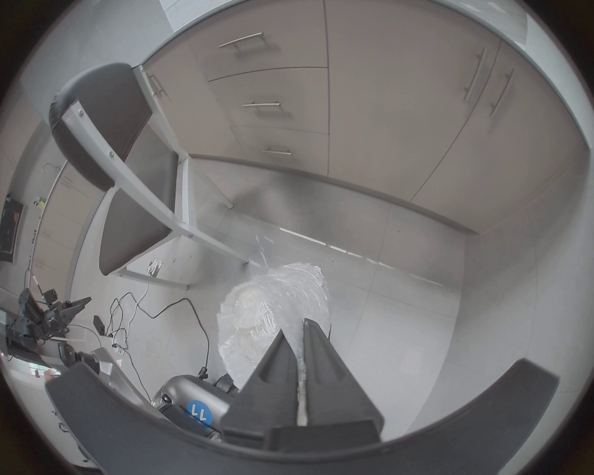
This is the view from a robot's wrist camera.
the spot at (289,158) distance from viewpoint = 26.9 inches.
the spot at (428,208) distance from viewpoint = 22.2 inches.
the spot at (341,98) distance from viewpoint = 13.8 inches.
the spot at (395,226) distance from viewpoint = 26.9 inches.
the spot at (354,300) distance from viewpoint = 23.8 inches.
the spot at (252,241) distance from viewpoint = 29.7 inches.
